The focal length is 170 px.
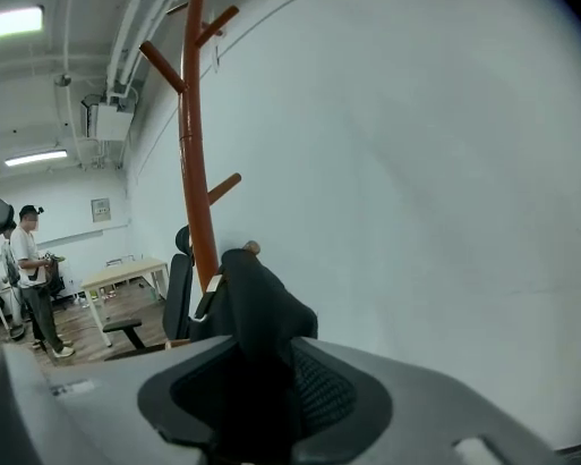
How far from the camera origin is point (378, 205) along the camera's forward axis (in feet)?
1.548

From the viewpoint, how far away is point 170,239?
1.512m

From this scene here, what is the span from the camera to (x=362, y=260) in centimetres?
51.2

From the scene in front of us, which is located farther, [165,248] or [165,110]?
[165,248]

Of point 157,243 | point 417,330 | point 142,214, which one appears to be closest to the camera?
point 417,330

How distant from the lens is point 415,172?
40.7 centimetres

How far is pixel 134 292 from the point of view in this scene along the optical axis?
2.769 meters

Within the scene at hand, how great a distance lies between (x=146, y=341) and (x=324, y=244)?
8.028ft

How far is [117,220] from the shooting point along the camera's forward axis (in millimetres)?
3198

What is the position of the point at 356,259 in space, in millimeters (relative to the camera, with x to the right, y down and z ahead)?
(207, 80, 525)

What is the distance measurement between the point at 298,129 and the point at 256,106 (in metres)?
0.273

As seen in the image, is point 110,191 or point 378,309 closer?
point 378,309

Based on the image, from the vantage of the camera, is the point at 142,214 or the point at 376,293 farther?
the point at 142,214

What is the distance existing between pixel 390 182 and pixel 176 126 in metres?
1.616

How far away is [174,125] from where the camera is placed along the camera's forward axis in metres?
1.174

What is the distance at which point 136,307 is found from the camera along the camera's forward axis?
7.104 feet

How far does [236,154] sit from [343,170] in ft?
1.735

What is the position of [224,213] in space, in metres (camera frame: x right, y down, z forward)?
(-0.350, -0.106, 0.877)

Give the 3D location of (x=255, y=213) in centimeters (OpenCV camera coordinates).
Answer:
(-15.4, -8.5, 74.9)

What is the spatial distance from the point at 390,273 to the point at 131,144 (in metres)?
4.276

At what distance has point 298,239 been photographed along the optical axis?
637 millimetres

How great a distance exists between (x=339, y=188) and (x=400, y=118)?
27.1 centimetres

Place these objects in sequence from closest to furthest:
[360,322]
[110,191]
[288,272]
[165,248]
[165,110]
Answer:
[360,322]
[288,272]
[165,110]
[165,248]
[110,191]
